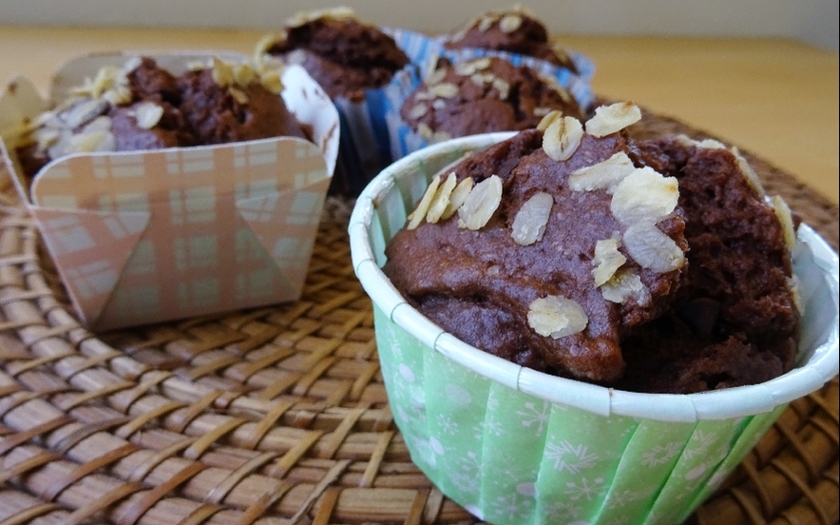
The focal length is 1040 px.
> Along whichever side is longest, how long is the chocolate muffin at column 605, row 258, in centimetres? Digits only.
5.6
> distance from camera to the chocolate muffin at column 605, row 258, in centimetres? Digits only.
14.0
